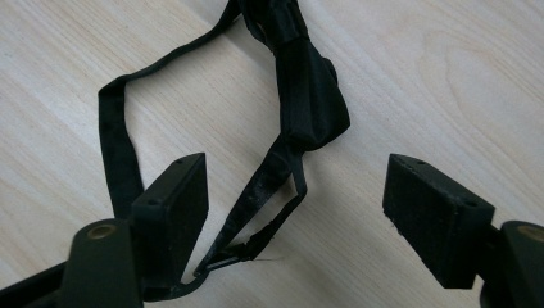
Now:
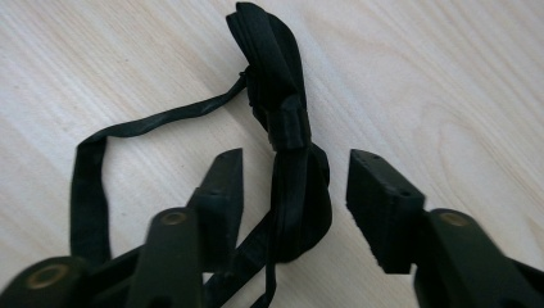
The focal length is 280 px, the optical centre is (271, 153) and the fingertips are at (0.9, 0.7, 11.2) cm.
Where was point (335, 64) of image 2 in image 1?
[326, 4]
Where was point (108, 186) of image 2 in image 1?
[134, 132]
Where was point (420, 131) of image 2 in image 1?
[423, 60]
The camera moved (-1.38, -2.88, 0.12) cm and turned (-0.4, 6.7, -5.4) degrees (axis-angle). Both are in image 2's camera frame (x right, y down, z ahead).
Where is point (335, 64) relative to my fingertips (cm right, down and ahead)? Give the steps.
In image 1: (326, 4)
Lens distortion: small
Without the rotation = (326, 4) rotated by (0.4, -6.7, 5.4) degrees = (306, 9)
Parallax in y = 9 - 64 = -55 px
Pixels from centre = 9 - 153 = -144 px
Depth = (focal length * move down - pixels from centre * move ahead) / parallax = (280 * (-2.88) - (-144) * 0.12) / (-55) = (-806.4 - (-17.28)) / (-55) = -789.12 / (-55) = 14.3 cm
Right of the camera = (x - centre x) * depth / focal length = (335 - 271) * 14.3 / 280 = 3.3 cm
Down from the camera = (y - centre y) * depth / focal length = (64 - 153) * 14.3 / 280 = -4.5 cm
From the fingertips = (right, down, depth) - fingertips = (3.3, -4.5, 14.3) - (0.9, 0.7, 11.2) = (2.4, -5.2, 3.1) cm
Between the fingers? no
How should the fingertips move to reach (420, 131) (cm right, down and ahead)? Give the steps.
In image 1: (423, 60)
Lens distortion: small
Without the rotation = (423, 60) rotated by (0.4, -6.7, 5.4) degrees = (391, 75)
Parallax in y = 75 - 131 = -56 px
Pixels from centre = 75 - 153 = -78 px
Depth = (focal length * move down - pixels from centre * move ahead) / parallax = (280 * (-2.88) - (-78) * 0.12) / (-56) = (-806.4 - (-9.36)) / (-56) = -797.04 / (-56) = 14.2 cm
Right of the camera = (x - centre x) * depth / focal length = (420 - 271) * 14.2 / 280 = 7.6 cm
Down from the camera = (y - centre y) * depth / focal length = (131 - 153) * 14.2 / 280 = -1.1 cm
From the fingertips = (right, down, depth) - fingertips = (7.6, -1.1, 14.2) - (0.9, 0.7, 11.2) = (6.7, -1.8, 3.0) cm
Between the fingers? no
